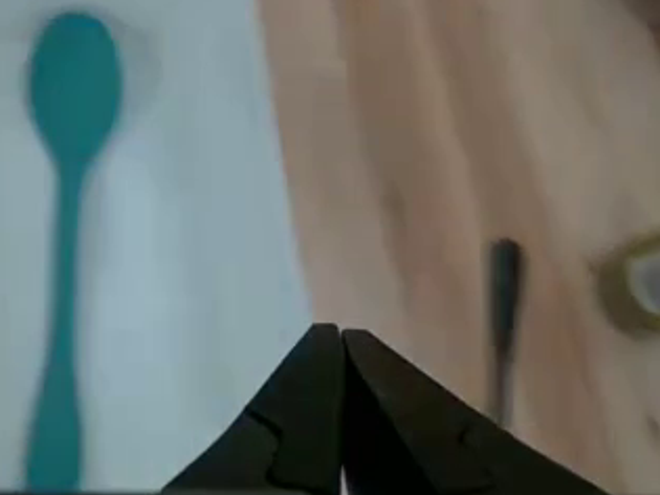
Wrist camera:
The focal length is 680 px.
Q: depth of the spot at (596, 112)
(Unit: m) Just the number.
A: 0.343
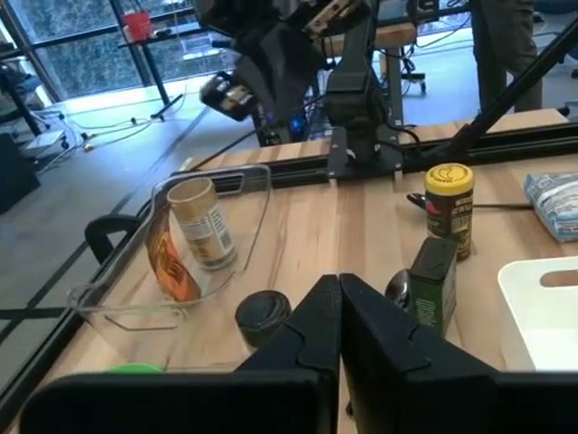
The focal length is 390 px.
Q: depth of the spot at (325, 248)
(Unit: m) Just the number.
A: 0.522
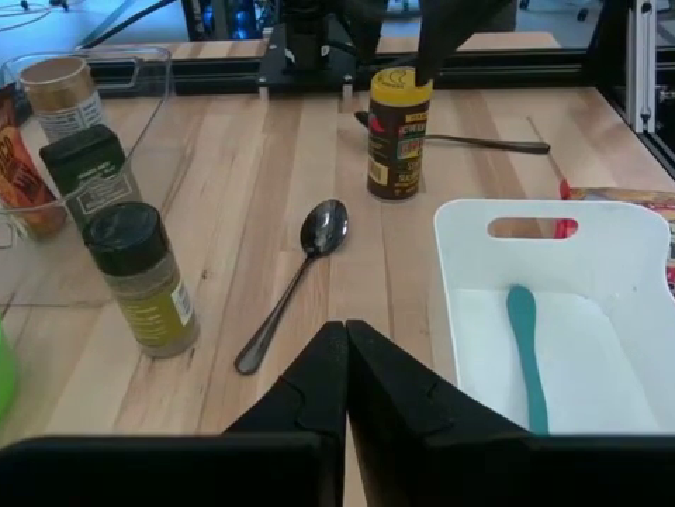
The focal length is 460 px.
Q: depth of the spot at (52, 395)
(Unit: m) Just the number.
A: 0.290
